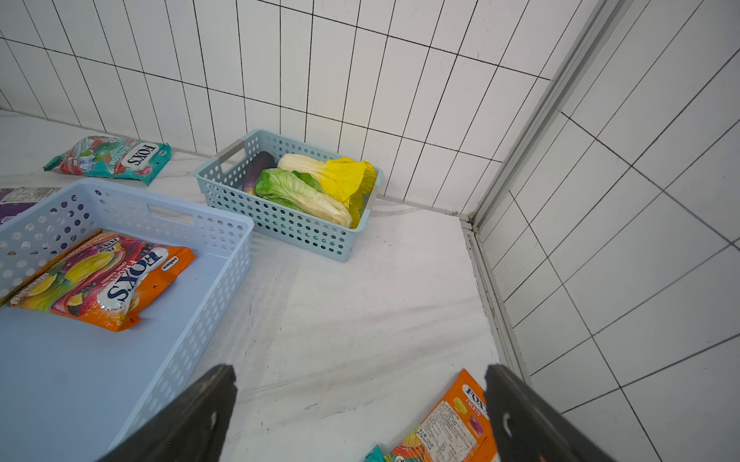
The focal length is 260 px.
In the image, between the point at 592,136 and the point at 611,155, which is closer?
the point at 611,155

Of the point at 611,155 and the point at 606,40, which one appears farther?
the point at 606,40

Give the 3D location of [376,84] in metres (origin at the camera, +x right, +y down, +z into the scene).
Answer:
(0.033, -0.266, 0.503)

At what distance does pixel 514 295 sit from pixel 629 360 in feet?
0.692

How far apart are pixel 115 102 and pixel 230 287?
0.561 metres

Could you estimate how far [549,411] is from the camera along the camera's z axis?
0.071 m

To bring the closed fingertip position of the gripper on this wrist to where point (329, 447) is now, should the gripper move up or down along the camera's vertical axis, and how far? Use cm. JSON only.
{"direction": "down", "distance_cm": 17.1}

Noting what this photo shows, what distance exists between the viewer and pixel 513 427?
0.082 m

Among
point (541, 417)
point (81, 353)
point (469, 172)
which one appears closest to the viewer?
point (541, 417)

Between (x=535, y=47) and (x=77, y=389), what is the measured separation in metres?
0.757

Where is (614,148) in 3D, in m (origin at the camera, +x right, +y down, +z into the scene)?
(0.355, -0.108, 0.360)

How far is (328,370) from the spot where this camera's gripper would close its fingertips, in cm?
27.2

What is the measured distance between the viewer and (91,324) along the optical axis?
1.012ft

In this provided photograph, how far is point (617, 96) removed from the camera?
36.5cm

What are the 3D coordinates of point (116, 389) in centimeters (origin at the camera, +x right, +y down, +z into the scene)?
(-25.9, 15.7, 27.4)

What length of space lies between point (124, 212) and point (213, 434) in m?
0.434

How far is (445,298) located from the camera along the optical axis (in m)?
0.457

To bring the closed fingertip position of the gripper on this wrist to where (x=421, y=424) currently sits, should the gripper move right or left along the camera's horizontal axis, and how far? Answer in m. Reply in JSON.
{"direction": "right", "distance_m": 0.071}

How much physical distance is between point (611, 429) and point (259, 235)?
1.804 ft

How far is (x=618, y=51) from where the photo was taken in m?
0.375

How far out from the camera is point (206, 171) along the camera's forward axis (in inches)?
17.17

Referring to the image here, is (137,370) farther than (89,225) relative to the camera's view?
No

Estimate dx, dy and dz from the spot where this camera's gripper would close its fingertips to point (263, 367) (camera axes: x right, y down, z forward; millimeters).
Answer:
(-121, 108, 228)

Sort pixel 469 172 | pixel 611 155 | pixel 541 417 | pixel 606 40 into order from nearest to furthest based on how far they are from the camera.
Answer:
pixel 541 417 < pixel 611 155 < pixel 606 40 < pixel 469 172

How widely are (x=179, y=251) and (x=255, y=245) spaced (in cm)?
11.0

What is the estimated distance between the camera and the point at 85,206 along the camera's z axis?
1.208 ft

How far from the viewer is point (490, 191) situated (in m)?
0.606
